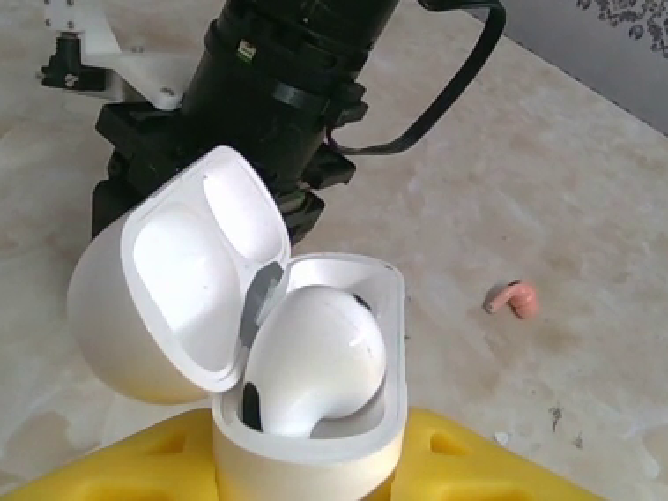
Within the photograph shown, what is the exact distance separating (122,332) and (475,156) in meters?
0.468

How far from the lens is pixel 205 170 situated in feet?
0.330

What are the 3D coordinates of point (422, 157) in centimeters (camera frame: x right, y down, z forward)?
(6.2, -6.6, 49.1)

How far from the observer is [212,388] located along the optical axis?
0.072 metres

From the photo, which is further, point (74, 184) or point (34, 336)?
point (74, 184)

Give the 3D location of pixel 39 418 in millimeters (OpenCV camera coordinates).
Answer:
(-117, 67, 275)

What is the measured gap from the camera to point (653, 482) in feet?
1.170

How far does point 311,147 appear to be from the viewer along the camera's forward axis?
0.855 feet

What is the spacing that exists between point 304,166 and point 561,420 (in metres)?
0.199

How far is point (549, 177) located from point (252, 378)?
486 mm

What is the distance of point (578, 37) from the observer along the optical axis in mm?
722

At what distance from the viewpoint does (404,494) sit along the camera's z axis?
0.072m

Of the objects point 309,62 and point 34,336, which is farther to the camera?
point 34,336

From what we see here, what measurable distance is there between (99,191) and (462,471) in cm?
22.2

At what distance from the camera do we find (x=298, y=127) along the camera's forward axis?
25.0 cm

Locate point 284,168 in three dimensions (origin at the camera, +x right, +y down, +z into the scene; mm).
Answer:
(-19, -31, 259)

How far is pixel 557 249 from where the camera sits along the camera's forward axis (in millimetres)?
466

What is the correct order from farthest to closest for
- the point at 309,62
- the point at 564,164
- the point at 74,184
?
1. the point at 564,164
2. the point at 74,184
3. the point at 309,62

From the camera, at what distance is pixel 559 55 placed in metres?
0.742

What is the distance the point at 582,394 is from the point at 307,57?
0.248m

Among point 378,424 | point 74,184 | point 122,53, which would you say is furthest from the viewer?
point 74,184

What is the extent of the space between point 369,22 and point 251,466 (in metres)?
0.193
